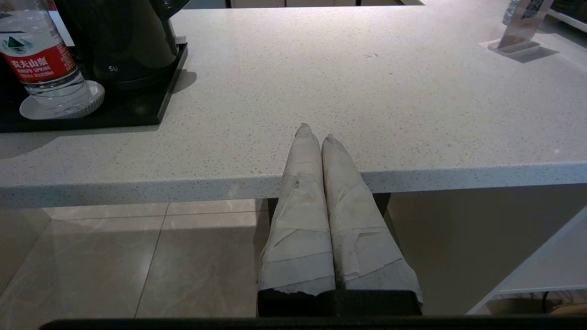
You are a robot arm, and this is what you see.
> Ranking point (48, 183) and point (522, 37) by distance from the camera, which comes out farther?
It would be point (522, 37).
> What distance separates the bottle @ (43, 60) from the camera?
Estimated at 33.7 centimeters.
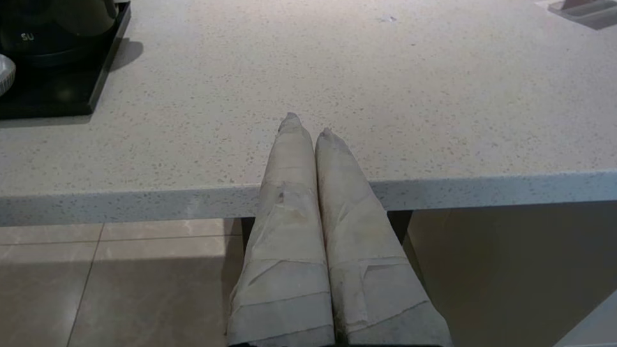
> Ranking the tray @ (85, 101) and point (548, 286) by distance from the camera, which comes out farther?
It would be point (548, 286).
> What distance separates point (443, 51) from the camera?
Estimated at 46.8 centimeters.
